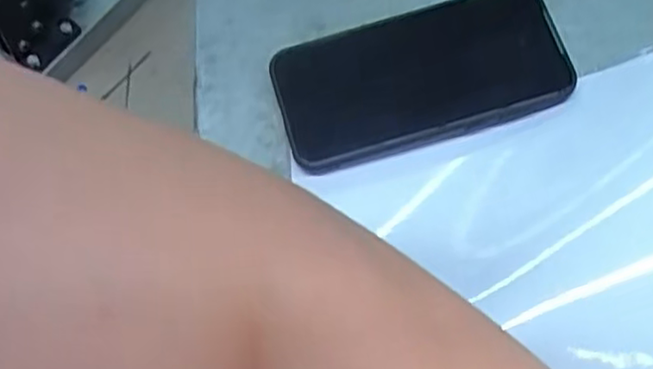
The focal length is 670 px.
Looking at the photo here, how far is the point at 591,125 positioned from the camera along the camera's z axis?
1.286ft

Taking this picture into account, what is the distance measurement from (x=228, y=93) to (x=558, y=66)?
0.620ft

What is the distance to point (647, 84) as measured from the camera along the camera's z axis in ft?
1.27

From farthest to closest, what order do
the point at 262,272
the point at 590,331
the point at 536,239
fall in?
the point at 536,239 > the point at 590,331 > the point at 262,272

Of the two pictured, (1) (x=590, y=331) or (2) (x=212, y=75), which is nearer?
(1) (x=590, y=331)

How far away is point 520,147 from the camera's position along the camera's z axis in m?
0.39

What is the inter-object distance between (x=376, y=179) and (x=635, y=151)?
15.2cm

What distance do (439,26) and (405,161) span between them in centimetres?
8.0

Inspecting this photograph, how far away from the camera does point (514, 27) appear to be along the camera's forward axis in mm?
385

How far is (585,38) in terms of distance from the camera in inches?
16.09

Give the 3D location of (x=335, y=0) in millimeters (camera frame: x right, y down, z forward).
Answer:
(5, -111, 407)

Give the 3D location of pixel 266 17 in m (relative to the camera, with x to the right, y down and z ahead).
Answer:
(-0.036, -0.099, 0.400)

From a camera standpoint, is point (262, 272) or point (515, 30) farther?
point (515, 30)

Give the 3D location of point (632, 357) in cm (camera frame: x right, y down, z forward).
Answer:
(14.7, 8.3, 32.4)

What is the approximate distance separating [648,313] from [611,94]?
12.8cm

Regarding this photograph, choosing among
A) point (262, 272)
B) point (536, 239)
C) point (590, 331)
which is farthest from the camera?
point (536, 239)

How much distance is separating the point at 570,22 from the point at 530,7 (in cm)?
4.1

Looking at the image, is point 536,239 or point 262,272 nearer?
point 262,272

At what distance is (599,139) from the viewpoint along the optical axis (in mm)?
396

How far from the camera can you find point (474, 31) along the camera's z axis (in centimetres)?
38.5

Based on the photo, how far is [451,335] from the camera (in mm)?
182

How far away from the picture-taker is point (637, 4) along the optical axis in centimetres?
41.4

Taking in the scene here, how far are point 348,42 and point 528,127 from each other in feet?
0.38
